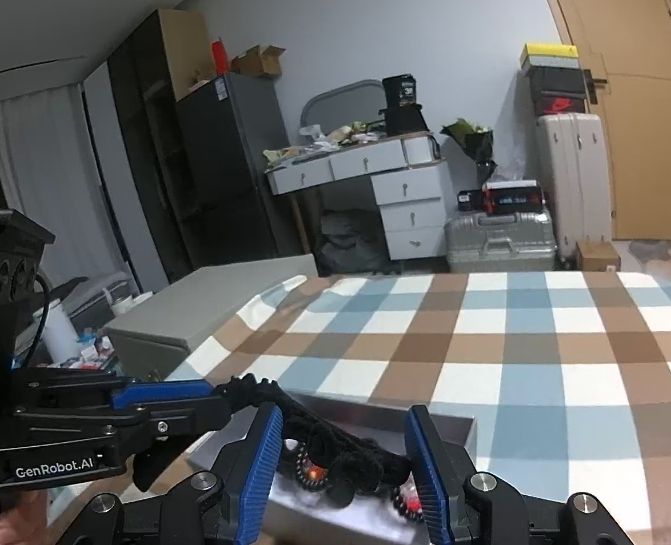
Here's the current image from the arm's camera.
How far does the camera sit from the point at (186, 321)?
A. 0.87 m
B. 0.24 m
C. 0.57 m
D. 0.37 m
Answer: C. 0.57 m
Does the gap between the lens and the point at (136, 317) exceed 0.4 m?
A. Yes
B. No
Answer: A. Yes
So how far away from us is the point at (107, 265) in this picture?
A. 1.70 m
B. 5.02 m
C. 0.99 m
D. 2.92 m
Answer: D. 2.92 m
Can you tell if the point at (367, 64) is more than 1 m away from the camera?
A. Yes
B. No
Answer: A. Yes
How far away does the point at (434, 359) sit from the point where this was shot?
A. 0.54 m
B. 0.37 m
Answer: B. 0.37 m
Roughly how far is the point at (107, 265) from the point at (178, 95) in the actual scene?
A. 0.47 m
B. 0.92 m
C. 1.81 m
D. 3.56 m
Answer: C. 1.81 m
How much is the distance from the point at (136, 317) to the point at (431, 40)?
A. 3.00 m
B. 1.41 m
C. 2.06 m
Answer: C. 2.06 m
